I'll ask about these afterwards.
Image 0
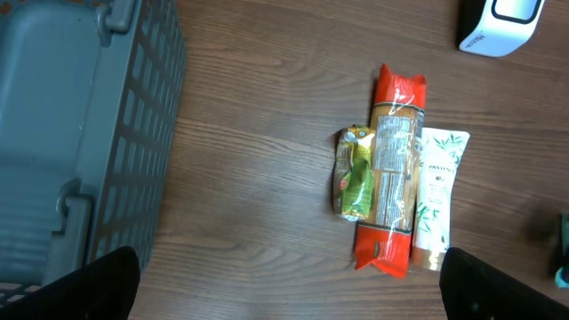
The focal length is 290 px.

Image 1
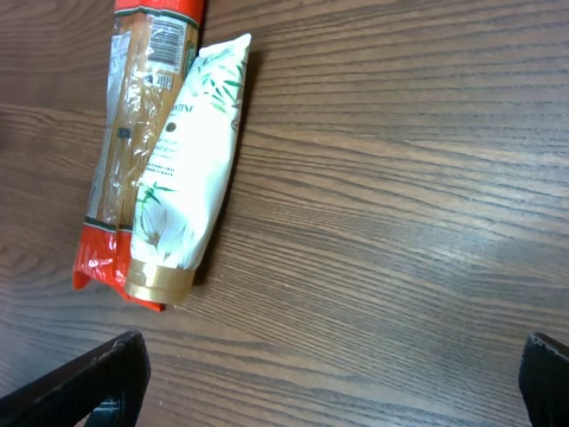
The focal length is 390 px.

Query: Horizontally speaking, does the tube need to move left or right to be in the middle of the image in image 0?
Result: Left.
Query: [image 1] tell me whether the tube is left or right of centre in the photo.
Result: Left.
